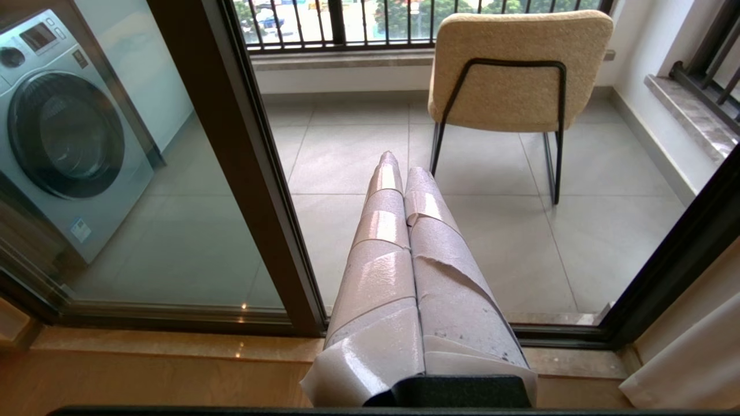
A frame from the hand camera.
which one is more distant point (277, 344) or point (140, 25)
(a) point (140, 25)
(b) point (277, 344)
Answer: b
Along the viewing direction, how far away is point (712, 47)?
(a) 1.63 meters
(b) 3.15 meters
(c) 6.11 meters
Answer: a
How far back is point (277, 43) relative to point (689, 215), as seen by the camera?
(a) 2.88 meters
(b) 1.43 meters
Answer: b
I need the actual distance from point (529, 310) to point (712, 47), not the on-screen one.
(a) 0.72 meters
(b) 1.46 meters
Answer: b
